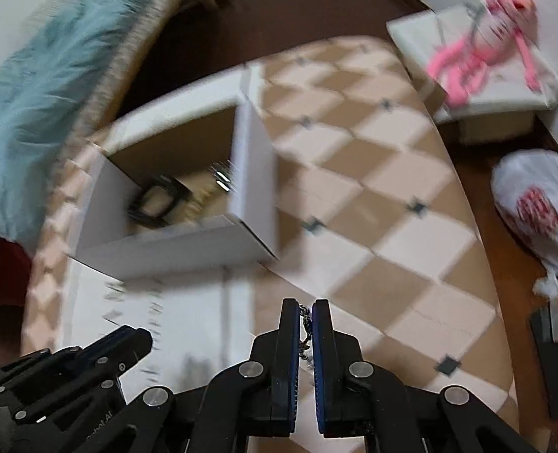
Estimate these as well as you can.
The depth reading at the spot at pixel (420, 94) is 38 cm.
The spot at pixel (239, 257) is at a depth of 24 cm.
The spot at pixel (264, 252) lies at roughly 23 cm from the camera.
